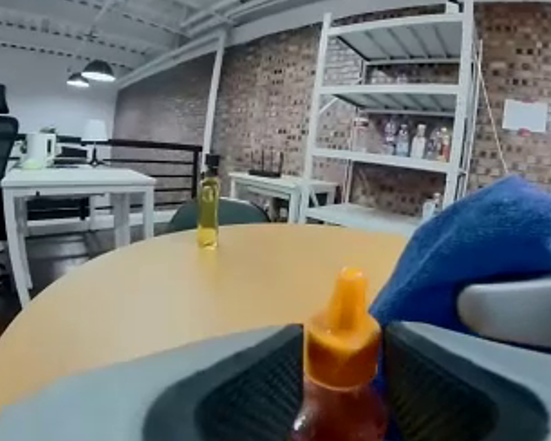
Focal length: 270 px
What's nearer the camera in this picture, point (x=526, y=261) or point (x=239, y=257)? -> Should be point (x=526, y=261).
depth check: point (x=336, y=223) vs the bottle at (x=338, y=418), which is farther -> It would be point (x=336, y=223).
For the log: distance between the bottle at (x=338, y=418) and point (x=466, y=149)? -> Close to 199cm.
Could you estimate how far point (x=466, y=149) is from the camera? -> It's 152cm away.
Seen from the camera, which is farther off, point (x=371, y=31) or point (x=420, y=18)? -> point (x=371, y=31)
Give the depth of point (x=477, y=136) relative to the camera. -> Around 151cm.
